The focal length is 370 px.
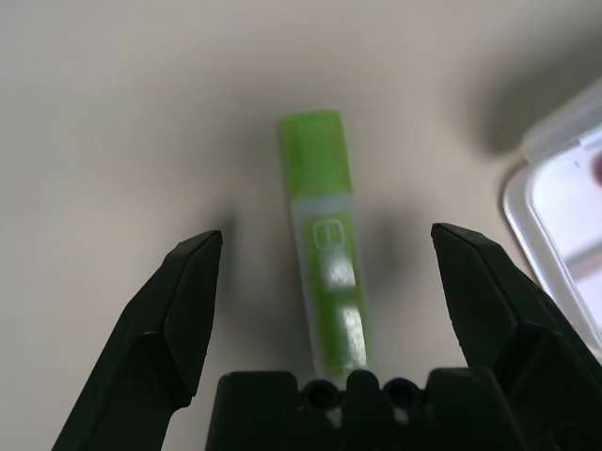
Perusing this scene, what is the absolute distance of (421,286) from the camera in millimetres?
151

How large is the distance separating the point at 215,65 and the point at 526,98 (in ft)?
0.430

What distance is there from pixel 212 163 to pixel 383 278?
8.4 cm

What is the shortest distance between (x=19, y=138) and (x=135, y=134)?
0.047m

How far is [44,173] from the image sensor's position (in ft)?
0.484

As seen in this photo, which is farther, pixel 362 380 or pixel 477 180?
pixel 477 180

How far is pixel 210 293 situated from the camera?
0.109 meters

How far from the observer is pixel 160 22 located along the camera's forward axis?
0.501 feet

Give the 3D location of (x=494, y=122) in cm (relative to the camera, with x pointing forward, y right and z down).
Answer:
(15.5, 8.0, -4.4)

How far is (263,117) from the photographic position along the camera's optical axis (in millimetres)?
152

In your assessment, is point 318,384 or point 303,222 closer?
point 318,384

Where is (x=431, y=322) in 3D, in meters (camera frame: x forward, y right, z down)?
(0.150, 0.052, 0.039)

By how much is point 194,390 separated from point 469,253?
77 millimetres

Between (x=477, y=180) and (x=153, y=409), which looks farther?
(x=477, y=180)

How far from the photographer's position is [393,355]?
149mm

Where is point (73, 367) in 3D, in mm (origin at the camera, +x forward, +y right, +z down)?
(144, -90, 55)

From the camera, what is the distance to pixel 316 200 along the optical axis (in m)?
0.147

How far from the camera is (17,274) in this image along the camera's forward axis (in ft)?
0.474

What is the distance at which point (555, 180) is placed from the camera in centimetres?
15.2

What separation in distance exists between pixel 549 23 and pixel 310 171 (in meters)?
0.122

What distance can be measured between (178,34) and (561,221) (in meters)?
0.177
